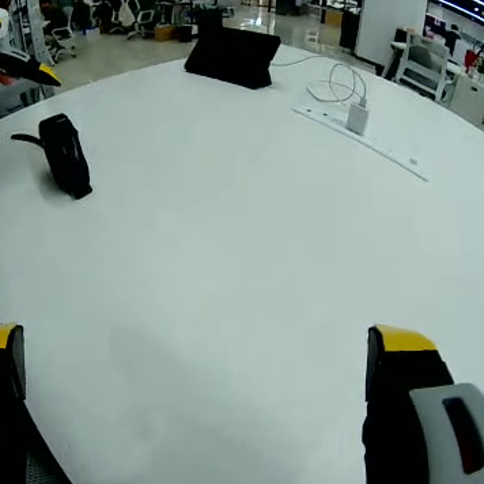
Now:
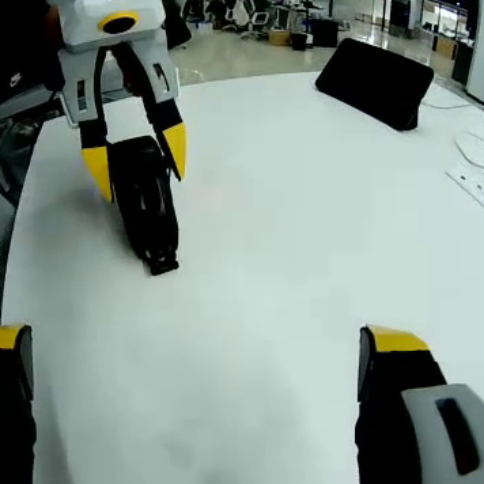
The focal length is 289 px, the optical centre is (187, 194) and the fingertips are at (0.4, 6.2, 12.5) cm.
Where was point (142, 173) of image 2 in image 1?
[60, 133]
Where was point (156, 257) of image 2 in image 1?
[78, 187]
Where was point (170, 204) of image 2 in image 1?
[80, 154]
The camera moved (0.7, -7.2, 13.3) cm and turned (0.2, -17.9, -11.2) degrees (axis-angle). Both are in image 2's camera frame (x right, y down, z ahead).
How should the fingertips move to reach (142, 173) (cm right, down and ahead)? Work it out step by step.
Match in image 1: (60, 133)
Lens distortion: too large to triangulate
Depth ~ 21.2 cm
Right of the camera = (x - centre x) * depth / focal length = (142 - 187) * 21.2 / 289 = -3.3 cm
Down from the camera = (y - centre y) * depth / focal length = (173 - 194) * 21.2 / 289 = -1.5 cm
From the fingertips = (right, down, depth) - fingertips = (-3.3, -1.5, 21.2) - (0.4, 6.2, 12.5) = (-3.7, -7.7, 8.7) cm
Between the fingers? no
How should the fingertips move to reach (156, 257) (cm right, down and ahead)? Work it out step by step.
Match in image 1: (78, 187)
Lens distortion: small
Corrected for the turn = (78, 187) rotated by (-0.2, 17.9, 11.2) degrees = (176, 177)
Parallax in y = 177 - 257 = -80 px
Pixels from centre = 177 - 194 = -17 px
Depth = (focal length * move down - pixels from centre * move ahead) / parallax = (289 * (-7.2) - (-17) * 13.3) / (-80) = (-2080.8 - (-226.1)) / (-80) = -1854.7 / (-80) = 23.2 cm
Right of the camera = (x - centre x) * depth / focal length = (156 - 187) * 23.2 / 289 = -2.5 cm
Down from the camera = (y - centre y) * depth / focal length = (257 - 194) * 23.2 / 289 = 5.1 cm
From the fingertips = (right, down, depth) - fingertips = (-2.5, 5.1, 23.2) - (0.4, 6.2, 12.5) = (-2.9, -1.1, 10.7) cm
Between the fingers? no
